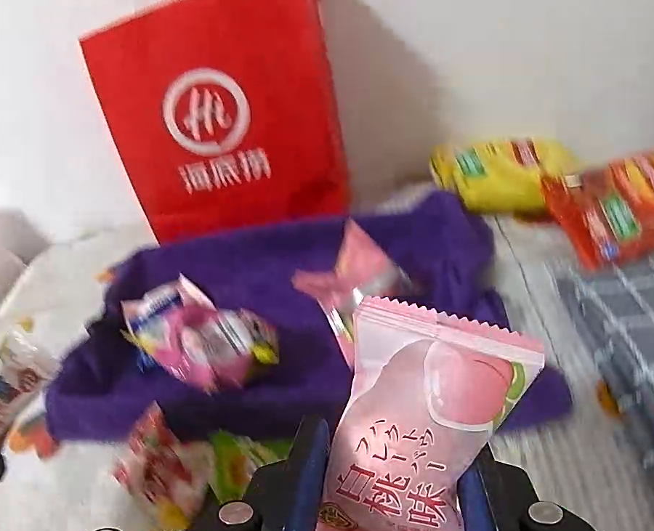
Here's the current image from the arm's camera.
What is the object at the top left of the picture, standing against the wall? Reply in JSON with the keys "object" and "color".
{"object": "paper bag", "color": "red"}

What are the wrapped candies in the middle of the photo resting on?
a purple cloth

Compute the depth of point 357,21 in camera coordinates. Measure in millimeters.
450 mm

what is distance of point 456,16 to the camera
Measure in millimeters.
435 mm

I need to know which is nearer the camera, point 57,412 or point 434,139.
point 57,412

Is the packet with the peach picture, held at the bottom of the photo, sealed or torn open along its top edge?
sealed

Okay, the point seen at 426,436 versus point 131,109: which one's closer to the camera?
the point seen at 426,436

